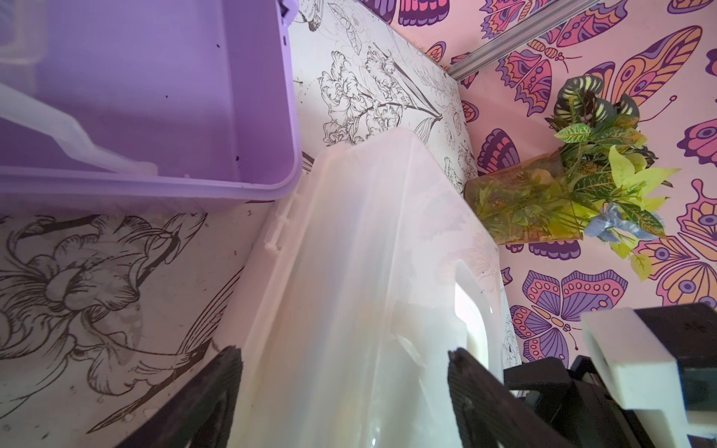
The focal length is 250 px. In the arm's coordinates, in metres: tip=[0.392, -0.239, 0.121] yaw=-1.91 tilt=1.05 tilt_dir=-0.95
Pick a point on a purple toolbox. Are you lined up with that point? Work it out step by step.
Purple toolbox: pixel (155, 97)
Spot straight below the gripper: (232, 339)
Offset right in the picture ~ -0.071 m
Offset up in the picture ~ 0.140 m
Picture right, in the arm's axes = (cos(yaw), sin(yaw)) = (cos(-1.91), sin(-1.91)) = (-0.333, -0.943)
Picture up, in the arm's axes = (-sin(yaw), cos(yaw)) = (0.943, -0.333)
Move = offset right * picture right + offset up * picture up = -0.071 * (-0.333, -0.943) + 0.140 * (0.943, -0.333) = (0.156, 0.020) m
Goal = tip + move = (0.392, -0.239) + (0.156, 0.020) = (0.548, -0.219) m
Distance to move = sqrt(0.156**2 + 0.020**2) = 0.157 m
Lined up (within 0.02 m)? 0.157 >= 0.02, so no
